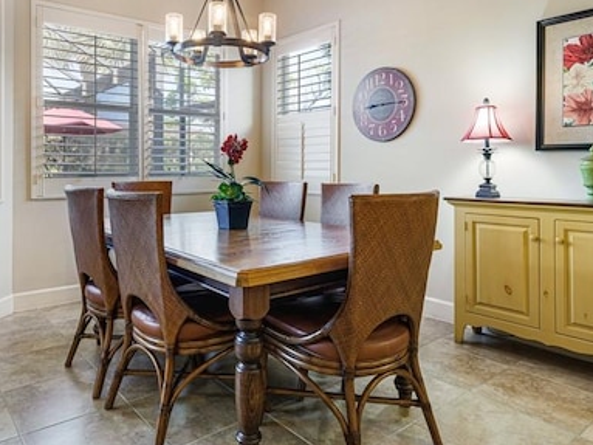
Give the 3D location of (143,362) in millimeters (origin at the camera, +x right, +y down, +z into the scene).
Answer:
(-886, 791, 2560)

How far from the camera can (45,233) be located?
333cm

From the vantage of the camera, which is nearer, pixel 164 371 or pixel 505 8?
pixel 164 371

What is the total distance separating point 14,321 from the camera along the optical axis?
304cm

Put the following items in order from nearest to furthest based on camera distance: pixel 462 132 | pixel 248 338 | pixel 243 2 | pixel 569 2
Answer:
pixel 248 338 < pixel 569 2 < pixel 462 132 < pixel 243 2

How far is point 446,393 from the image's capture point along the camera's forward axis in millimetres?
2353

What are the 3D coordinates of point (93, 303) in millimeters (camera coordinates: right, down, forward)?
(-1048, 412, 2246)

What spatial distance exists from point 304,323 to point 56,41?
3.00 m

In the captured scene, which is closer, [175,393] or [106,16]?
[175,393]

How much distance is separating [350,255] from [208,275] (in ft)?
1.65

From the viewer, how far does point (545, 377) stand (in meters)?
2.60

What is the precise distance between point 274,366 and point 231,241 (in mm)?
918

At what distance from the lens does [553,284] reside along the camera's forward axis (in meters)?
2.62

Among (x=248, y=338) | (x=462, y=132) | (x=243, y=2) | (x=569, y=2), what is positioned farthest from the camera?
(x=243, y=2)

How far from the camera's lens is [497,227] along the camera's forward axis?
2.79 m

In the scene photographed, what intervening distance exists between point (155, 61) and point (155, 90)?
27 cm

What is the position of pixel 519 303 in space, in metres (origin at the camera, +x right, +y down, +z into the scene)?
(1.24, 0.44, 2.76)

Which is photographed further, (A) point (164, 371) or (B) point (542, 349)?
(B) point (542, 349)

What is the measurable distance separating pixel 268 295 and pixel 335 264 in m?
0.28

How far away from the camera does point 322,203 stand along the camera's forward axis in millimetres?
2881

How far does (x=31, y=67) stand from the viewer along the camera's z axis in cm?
312

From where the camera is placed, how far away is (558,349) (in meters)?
2.90

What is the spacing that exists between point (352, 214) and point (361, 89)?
252 centimetres
